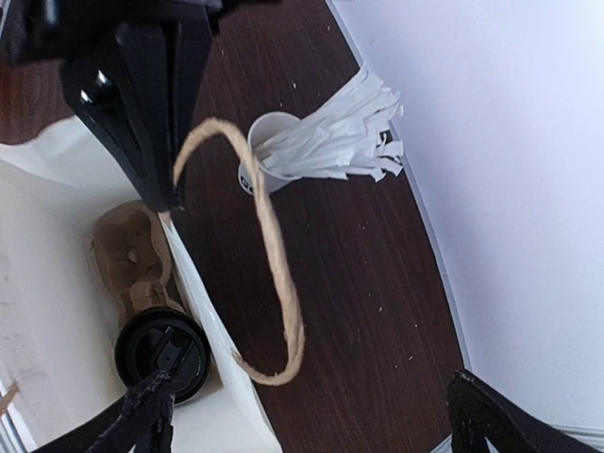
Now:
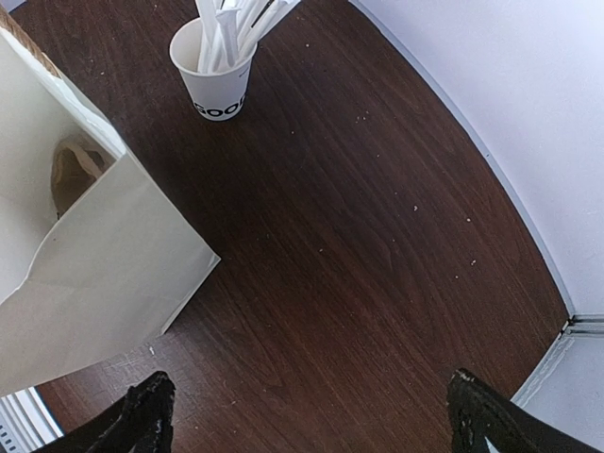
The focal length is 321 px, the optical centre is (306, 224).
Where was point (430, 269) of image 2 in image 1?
[379, 357]
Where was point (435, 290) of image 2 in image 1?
[378, 373]
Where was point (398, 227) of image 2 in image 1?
[364, 321]
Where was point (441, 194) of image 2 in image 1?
[401, 302]
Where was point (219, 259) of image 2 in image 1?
[227, 313]
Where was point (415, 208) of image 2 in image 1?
[380, 309]
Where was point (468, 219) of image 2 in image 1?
[416, 325]
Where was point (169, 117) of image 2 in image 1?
[212, 176]
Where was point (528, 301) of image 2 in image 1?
[443, 395]
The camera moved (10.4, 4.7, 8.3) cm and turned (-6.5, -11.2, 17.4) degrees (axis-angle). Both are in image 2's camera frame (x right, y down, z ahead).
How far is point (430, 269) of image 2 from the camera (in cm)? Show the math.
Same point in image 1: (379, 357)
Lens distortion: too large to triangulate
Depth ≈ 38.0 cm
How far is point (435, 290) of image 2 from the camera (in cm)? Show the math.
Same point in image 1: (378, 373)
Lens distortion: too large to triangulate
Depth ≈ 37.5 cm
